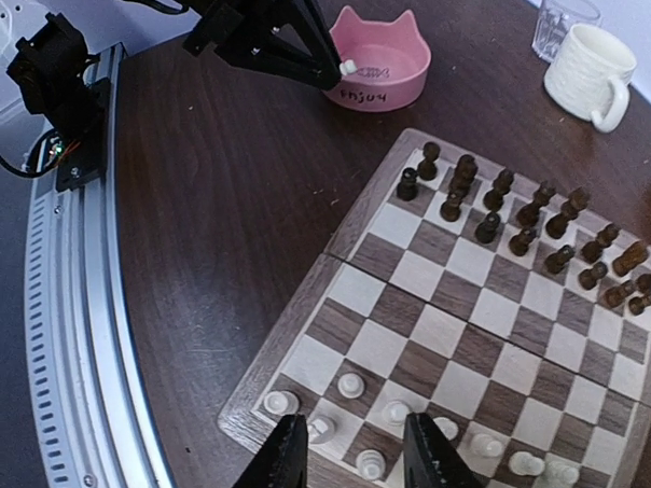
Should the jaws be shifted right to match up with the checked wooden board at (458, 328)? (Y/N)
Y.
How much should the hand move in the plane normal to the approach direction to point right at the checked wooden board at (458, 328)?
0.070 m right, then 0.062 m down.
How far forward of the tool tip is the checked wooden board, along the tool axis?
0.126 m.
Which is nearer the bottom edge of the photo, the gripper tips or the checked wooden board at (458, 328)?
The gripper tips.
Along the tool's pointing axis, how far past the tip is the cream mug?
0.302 m.
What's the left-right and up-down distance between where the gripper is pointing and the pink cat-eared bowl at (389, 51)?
0.044 m right, then 0.130 m up.
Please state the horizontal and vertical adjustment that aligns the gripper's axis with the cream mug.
0.260 m right, then 0.119 m up.
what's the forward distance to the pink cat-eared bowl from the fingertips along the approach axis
0.395 m.
